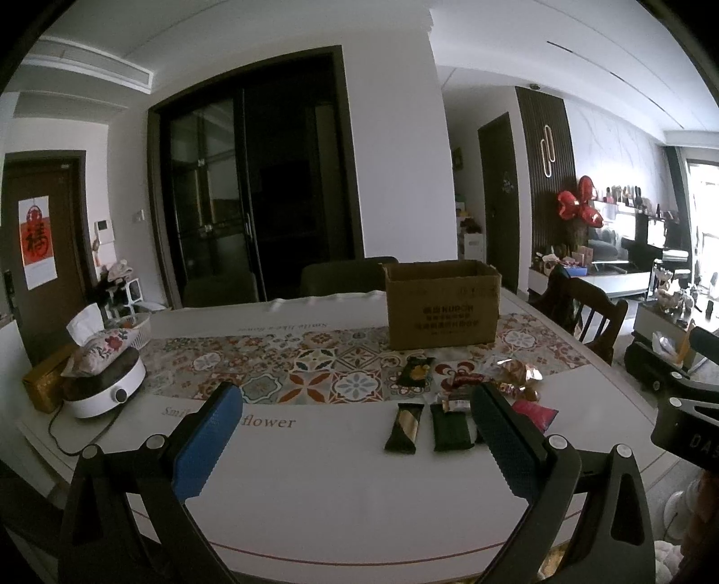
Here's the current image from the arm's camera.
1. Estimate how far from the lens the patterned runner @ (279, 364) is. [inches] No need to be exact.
I'd estimate 22 inches.
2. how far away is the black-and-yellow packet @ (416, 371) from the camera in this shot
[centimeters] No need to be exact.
It's about 47 centimeters away.
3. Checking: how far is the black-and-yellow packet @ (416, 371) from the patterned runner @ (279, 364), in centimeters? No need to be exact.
Close to 28 centimeters.
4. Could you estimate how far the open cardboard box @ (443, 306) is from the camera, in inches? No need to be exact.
I'd say 20 inches.
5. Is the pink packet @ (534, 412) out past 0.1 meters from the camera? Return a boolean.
true
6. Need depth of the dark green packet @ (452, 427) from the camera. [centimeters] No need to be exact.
Roughly 33 centimeters from the viewpoint.
